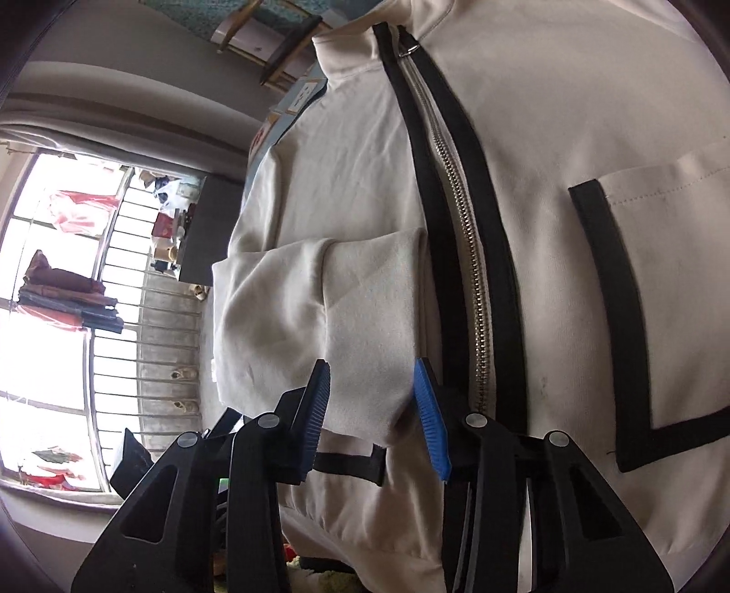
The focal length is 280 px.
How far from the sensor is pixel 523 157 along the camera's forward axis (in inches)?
3.86

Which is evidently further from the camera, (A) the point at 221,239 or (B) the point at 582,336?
(A) the point at 221,239

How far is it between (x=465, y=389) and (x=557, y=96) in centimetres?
14.6

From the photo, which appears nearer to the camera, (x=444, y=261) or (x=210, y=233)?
(x=444, y=261)

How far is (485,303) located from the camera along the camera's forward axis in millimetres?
107

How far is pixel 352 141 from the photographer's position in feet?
0.592

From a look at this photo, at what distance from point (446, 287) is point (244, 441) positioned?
0.097 meters

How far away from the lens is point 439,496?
0.107 meters

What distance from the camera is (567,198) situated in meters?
0.082

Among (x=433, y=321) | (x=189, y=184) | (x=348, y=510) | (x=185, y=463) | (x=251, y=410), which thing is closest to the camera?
(x=185, y=463)

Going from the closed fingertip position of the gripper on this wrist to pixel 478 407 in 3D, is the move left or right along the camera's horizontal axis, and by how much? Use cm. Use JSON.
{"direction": "right", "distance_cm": 4.3}

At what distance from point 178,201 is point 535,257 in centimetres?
150.5

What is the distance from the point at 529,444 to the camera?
2.69 inches

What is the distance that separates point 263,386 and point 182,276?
126.1 centimetres

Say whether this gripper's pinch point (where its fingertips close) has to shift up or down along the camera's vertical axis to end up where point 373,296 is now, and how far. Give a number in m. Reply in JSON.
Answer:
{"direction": "up", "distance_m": 0.038}

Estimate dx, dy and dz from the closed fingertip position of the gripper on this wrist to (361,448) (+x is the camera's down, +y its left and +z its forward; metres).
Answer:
(0.047, 0.007, 0.013)

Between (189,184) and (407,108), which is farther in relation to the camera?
(189,184)

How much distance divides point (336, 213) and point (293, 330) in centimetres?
8.2

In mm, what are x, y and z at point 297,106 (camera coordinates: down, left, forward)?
(-261, 99, 304)

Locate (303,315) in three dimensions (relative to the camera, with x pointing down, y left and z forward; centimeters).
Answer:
(1.0, 4.2, 17.3)

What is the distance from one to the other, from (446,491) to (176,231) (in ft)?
4.819

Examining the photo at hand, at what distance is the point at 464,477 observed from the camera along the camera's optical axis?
0.204 ft

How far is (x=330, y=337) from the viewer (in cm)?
15.3

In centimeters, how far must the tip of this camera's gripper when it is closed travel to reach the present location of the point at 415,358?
2.3

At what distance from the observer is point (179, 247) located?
3.721ft

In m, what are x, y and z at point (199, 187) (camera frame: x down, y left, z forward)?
(-0.546, 0.835, 1.105)

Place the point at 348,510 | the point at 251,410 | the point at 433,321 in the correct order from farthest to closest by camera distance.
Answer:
the point at 251,410 → the point at 348,510 → the point at 433,321
